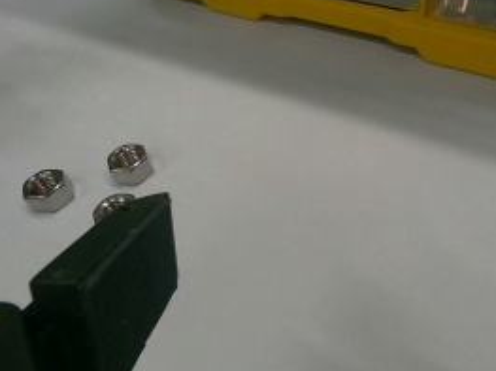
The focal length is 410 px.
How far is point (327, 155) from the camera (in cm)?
22.4
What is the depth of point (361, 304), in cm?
16.7
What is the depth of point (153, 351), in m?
0.159
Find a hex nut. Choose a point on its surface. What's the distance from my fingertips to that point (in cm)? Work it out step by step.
Where the fingertips would meet: pixel (337, 219), depth ≈ 11.2 cm
Hex nut: pixel (48, 191), depth ≈ 20.3 cm
Ahead = object depth - fingertip depth = 20.3 - 11.2 = 9.1 cm
Right of the fingertips ≈ -13.7 cm
Down from the fingertips ≈ -0.9 cm
Straight-line distance = sqrt(ahead^2 + right^2 + down^2) = sqrt(9.1^2 + (-13.7)^2 + (-0.9)^2) = 16.5 cm
